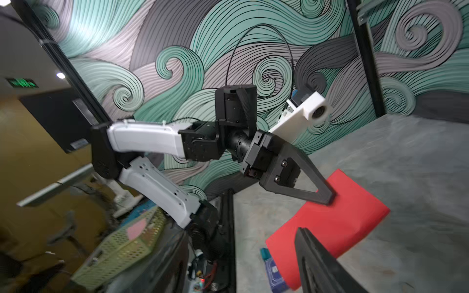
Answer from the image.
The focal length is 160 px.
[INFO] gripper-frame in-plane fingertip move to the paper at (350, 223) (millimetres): 101 to the right and 39 down
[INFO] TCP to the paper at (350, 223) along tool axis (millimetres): 43
